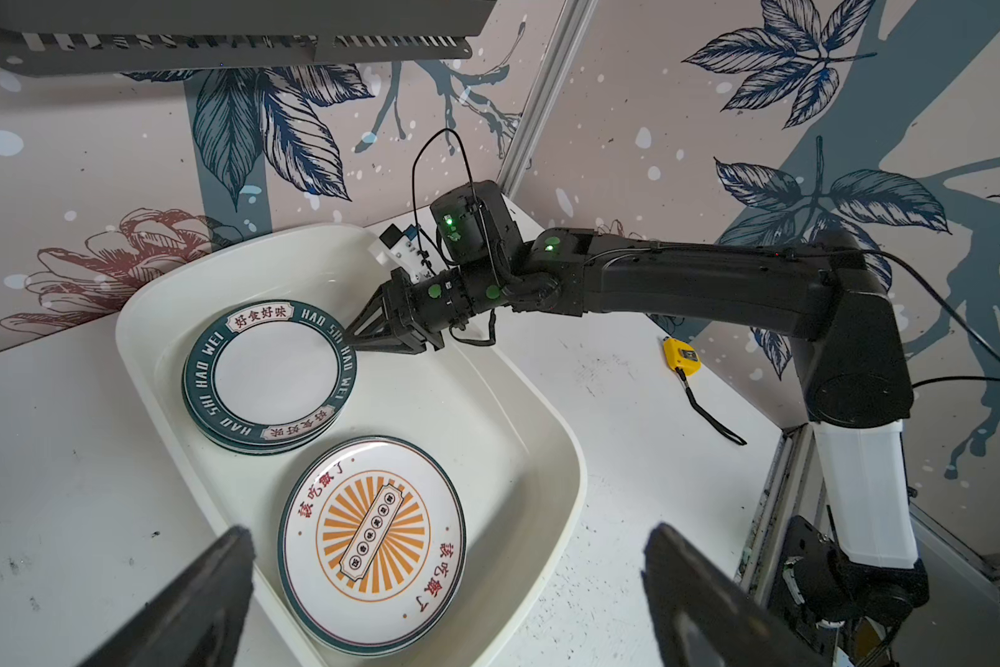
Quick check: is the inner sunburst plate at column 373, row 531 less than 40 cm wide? Yes
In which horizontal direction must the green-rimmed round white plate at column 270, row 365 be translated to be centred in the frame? Right
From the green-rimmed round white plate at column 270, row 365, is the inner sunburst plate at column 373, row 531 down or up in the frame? Down
